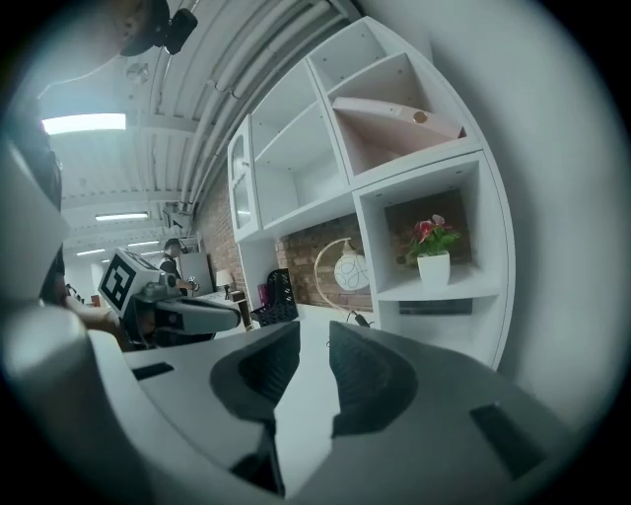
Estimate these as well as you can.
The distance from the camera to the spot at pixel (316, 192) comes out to 68 cm.
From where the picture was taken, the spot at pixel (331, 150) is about 60 cm away.
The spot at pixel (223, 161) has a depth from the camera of 163 cm.
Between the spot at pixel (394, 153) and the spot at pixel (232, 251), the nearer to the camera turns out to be the spot at pixel (394, 153).
